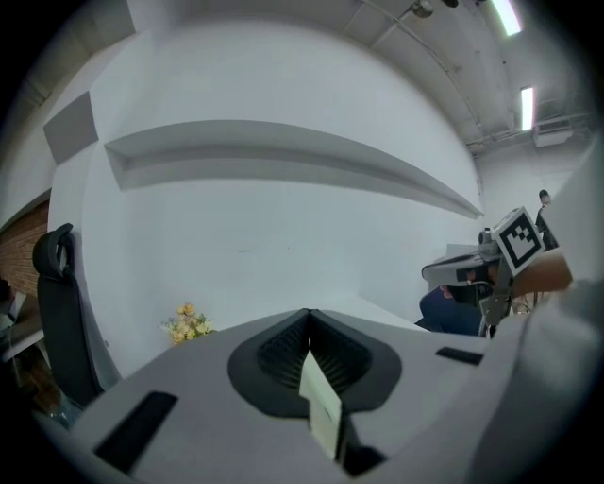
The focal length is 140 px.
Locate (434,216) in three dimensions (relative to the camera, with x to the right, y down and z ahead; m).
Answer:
(1.197, -0.229, 1.027)

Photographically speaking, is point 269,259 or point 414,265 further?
point 414,265

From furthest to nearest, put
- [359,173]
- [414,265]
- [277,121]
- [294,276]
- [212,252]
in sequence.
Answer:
[414,265] > [359,173] > [294,276] > [212,252] > [277,121]

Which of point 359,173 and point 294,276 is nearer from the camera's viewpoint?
point 294,276

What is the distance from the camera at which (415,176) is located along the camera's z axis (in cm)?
79.5

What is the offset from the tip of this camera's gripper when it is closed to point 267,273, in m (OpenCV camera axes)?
(-0.153, 0.073, 0.440)

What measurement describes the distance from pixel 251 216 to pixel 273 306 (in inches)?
14.80

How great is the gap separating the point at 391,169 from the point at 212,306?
116.9 cm

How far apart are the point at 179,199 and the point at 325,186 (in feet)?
2.019

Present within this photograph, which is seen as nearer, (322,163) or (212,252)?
(212,252)

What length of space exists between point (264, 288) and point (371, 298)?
59.2 centimetres

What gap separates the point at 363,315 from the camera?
20.21 inches

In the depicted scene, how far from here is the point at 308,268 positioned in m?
0.608

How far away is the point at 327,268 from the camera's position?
64.1 centimetres

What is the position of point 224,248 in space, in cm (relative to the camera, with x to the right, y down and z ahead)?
(-30.0, 2.4, 49.4)

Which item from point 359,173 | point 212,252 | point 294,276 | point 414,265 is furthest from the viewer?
point 414,265

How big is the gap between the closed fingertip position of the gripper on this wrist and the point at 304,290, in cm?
51.8

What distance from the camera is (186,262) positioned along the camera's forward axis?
1.456ft

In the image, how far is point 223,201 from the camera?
49.0 cm

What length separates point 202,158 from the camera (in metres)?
0.453

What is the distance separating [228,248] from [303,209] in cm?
33.9

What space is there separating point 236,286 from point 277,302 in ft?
0.596

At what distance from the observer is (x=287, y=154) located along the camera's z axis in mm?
571

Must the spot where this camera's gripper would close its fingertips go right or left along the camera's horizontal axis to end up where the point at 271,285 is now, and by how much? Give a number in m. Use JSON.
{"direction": "left", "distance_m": 0.140}

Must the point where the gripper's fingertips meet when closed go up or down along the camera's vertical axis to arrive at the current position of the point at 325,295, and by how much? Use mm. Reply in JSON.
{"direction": "down", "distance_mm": 197}

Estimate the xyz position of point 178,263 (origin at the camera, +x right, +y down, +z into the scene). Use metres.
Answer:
(-0.472, 0.081, 0.433)

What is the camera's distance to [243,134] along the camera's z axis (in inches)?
16.95
